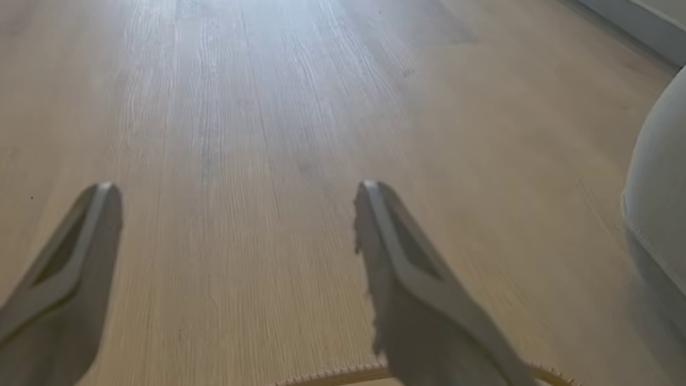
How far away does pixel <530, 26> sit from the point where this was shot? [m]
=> 1.447 meters
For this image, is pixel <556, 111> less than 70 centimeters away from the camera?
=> no
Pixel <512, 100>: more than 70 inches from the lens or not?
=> no
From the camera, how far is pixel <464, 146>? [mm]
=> 1047 millimeters
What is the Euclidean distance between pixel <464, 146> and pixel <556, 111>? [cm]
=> 22.0 centimeters
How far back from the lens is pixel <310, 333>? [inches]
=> 28.7 inches
